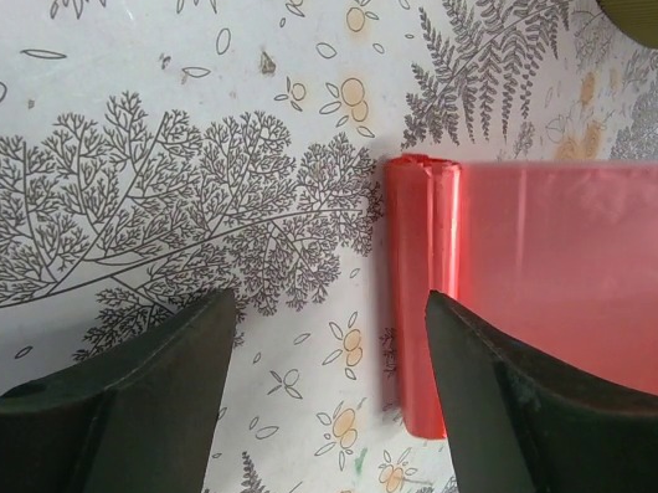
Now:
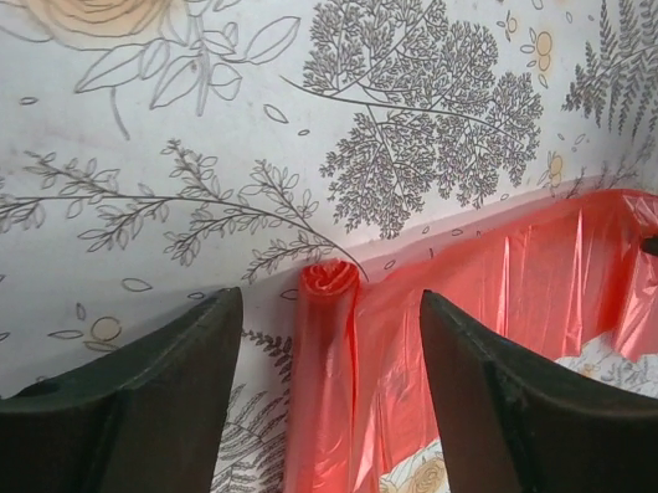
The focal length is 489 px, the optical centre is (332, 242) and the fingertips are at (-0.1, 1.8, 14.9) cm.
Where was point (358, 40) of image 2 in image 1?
[61, 213]
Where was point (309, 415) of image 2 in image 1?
out of view
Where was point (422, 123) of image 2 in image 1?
[205, 256]
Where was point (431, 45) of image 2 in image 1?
[183, 167]
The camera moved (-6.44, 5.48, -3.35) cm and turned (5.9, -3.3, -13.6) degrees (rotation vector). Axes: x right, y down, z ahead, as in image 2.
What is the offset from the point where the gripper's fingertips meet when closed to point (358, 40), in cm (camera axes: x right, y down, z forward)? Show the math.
Same point in image 1: (61, 213)
Lens distortion: small
Corrected for the turn = (61, 213) rotated by (-5.9, 3.3, 13.6) degrees = (106, 206)
Shift in x = 106 - 358 = -252 px
Pixels from centre = 106 - 332 = -226 px
Depth = (focal length * move right - pixels from centre * move ahead) / shift = (489 * (-6.44) - (-226) * (-3.35)) / (-252) = (-3149.16 - 757.1) / (-252) = -3906.26 / (-252) = 15.5 cm
Right of the camera = (x - centre x) * depth / focal length = (358 - 332) * 15.5 / 489 = 0.8 cm
Down from the camera = (y - centre y) * depth / focal length = (40 - 242) * 15.5 / 489 = -6.4 cm
From the fingertips = (right, down, depth) - fingertips = (0.8, -6.4, 15.5) - (-0.1, 1.8, 14.9) = (0.9, -8.2, 0.6) cm
Between the fingers? no
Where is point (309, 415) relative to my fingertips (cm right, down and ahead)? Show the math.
Same point in image 1: out of view, so can't triangulate
Depth ≈ 17.0 cm
Right of the camera = (x - centre x) * depth / focal length = (309 - 332) * 17.0 / 489 = -0.8 cm
Down from the camera = (y - centre y) * depth / focal length = (415 - 242) * 17.0 / 489 = 6.0 cm
From the fingertips = (right, down, depth) - fingertips = (-0.8, 6.0, 17.0) - (-0.1, 1.8, 14.9) = (-0.7, 4.2, 2.1) cm
Between the fingers? no
